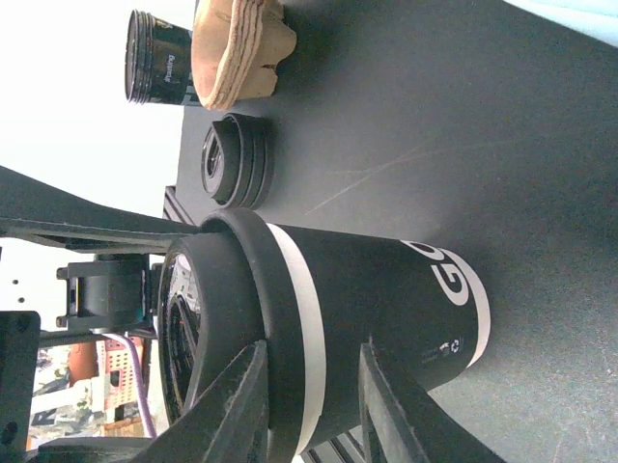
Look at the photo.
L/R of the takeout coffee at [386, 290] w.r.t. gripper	Right.
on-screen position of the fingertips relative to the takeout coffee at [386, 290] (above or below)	Below.
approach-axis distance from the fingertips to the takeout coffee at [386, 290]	0.03 metres.
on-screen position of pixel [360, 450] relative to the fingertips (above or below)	Below.
